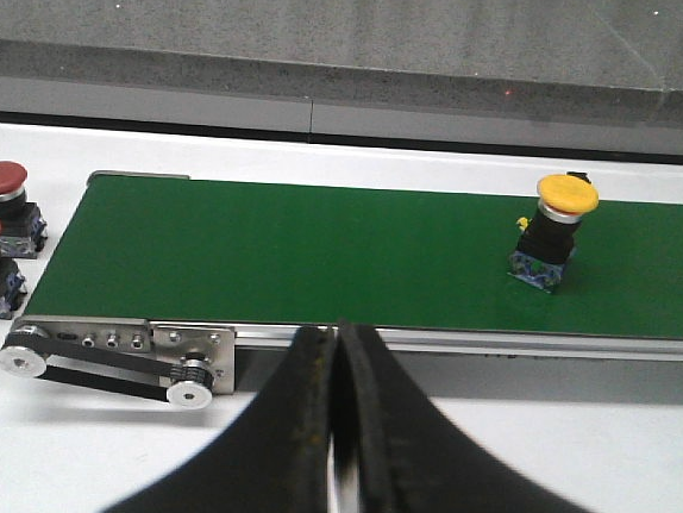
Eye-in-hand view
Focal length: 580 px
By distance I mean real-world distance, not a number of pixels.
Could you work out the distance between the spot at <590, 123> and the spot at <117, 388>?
541 millimetres.
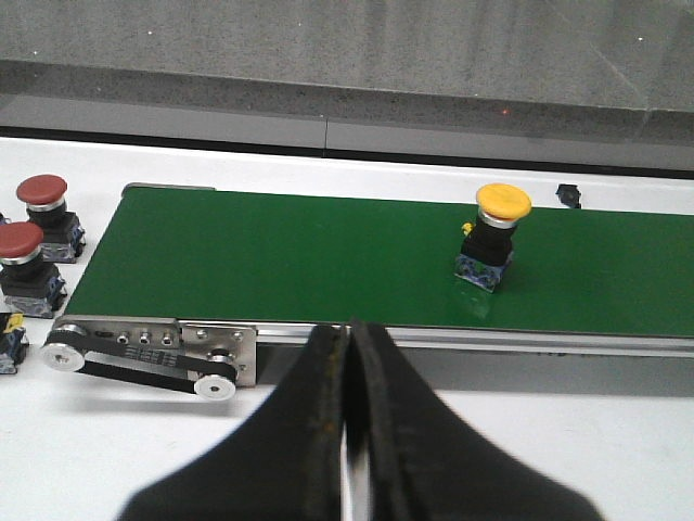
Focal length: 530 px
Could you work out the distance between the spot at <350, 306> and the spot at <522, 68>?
463 millimetres.
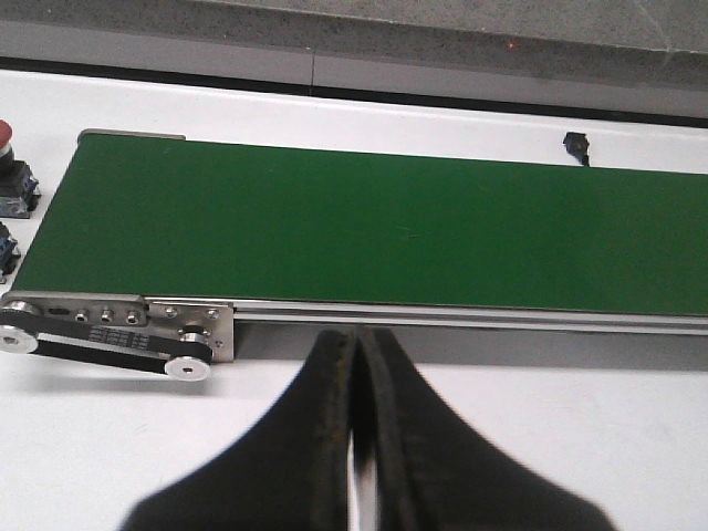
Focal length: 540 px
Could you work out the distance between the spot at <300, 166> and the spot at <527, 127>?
311 millimetres.
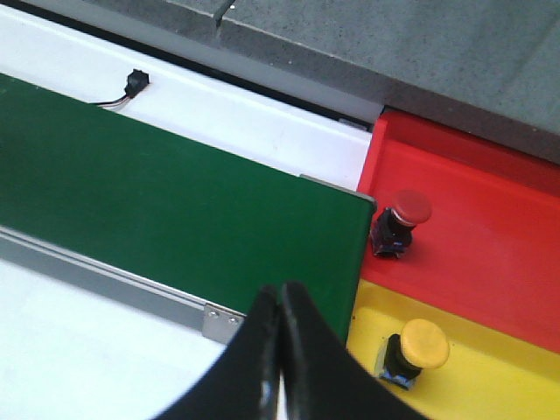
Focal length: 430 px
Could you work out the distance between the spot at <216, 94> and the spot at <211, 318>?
320 millimetres.
